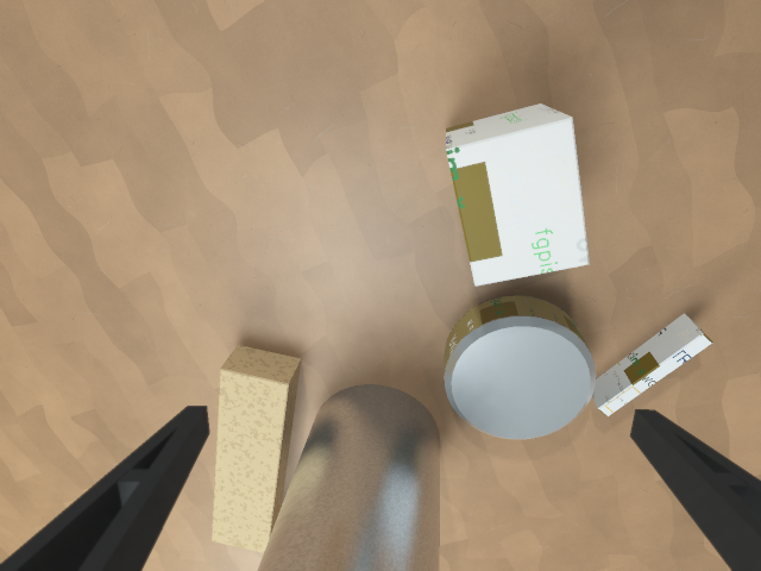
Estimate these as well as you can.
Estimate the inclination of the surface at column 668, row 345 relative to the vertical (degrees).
0
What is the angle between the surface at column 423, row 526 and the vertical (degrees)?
1
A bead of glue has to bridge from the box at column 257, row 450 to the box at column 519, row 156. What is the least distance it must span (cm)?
13.9
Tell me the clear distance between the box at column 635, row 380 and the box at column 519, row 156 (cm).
9.6
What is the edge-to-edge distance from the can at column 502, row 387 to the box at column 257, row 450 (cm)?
9.6
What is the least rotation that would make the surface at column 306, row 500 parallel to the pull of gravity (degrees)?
1
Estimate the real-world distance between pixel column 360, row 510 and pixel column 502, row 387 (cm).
10.4
